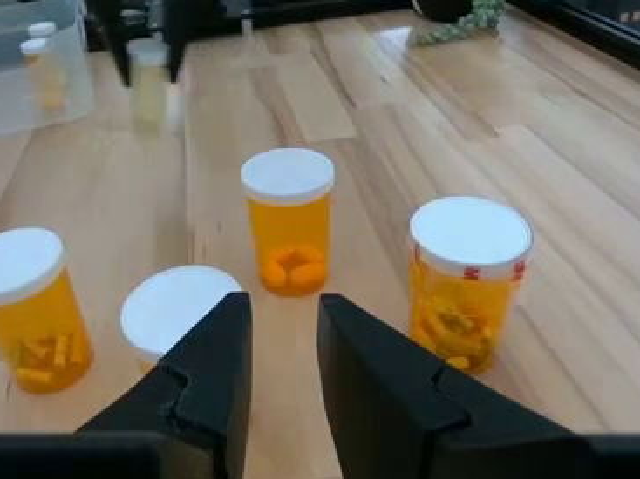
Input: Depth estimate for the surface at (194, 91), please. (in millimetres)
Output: 535
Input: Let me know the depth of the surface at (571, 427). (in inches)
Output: 9.5
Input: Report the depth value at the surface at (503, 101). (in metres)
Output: 0.492
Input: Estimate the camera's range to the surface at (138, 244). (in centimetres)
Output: 34.0
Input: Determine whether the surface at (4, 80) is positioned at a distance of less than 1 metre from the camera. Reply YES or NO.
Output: YES.
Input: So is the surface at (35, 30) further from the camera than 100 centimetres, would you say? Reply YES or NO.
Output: NO.
